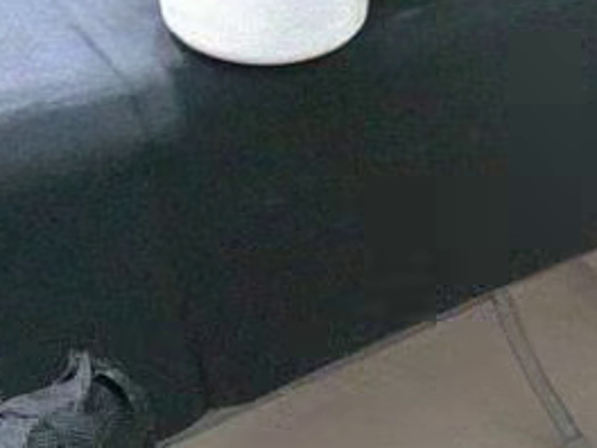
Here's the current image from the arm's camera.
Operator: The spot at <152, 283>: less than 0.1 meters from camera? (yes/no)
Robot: no
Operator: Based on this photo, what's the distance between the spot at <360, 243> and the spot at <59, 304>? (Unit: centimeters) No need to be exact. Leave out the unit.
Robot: 8
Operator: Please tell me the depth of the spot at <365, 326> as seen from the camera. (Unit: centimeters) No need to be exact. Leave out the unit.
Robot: 28
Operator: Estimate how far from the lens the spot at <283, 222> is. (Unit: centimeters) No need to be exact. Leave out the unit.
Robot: 25
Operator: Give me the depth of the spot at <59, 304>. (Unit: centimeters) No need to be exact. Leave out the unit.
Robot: 23
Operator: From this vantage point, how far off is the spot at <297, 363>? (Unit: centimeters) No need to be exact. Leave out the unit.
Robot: 27
